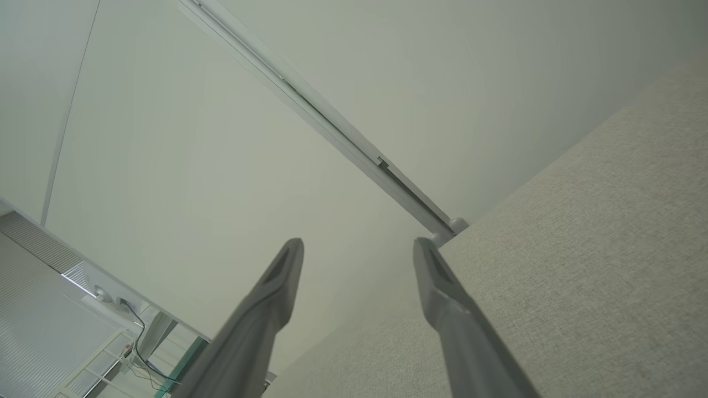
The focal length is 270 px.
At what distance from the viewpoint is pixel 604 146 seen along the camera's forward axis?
30.2 cm

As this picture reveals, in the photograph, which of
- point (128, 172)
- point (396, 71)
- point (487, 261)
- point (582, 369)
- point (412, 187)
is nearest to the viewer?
point (582, 369)

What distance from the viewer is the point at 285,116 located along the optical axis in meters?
0.673

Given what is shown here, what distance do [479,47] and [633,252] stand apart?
51.9cm

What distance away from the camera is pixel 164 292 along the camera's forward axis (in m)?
1.022

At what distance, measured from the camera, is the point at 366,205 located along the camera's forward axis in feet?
2.458

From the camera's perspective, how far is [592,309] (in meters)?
0.193

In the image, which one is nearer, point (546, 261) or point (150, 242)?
point (546, 261)

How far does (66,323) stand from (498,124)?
3.351 m

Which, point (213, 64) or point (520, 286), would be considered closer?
point (520, 286)

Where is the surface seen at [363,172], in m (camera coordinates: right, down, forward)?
(0.022, -0.127, 0.711)

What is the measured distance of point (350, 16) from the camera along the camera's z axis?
558mm

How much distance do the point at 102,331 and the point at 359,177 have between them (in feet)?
9.628

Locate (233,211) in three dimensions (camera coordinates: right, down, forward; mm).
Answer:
(-365, -30, 816)

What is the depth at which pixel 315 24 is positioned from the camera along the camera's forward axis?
57.4cm

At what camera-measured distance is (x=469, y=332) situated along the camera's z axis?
0.228ft

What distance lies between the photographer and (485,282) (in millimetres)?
298

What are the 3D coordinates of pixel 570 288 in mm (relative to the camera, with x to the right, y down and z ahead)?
(175, 55, 217)

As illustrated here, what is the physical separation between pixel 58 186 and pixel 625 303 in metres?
1.363

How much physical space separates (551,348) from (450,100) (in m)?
0.548

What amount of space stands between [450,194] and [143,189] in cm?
90.3

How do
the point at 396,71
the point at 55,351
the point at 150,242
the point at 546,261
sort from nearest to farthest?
the point at 546,261 < the point at 396,71 < the point at 150,242 < the point at 55,351

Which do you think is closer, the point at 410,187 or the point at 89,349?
the point at 410,187
